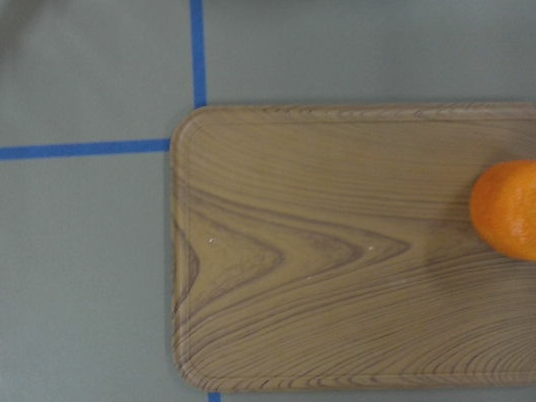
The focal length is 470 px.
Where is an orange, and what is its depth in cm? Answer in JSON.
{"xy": [512, 211], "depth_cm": 30.9}
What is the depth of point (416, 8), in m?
0.371
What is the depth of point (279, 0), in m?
0.371
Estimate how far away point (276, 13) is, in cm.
37.0
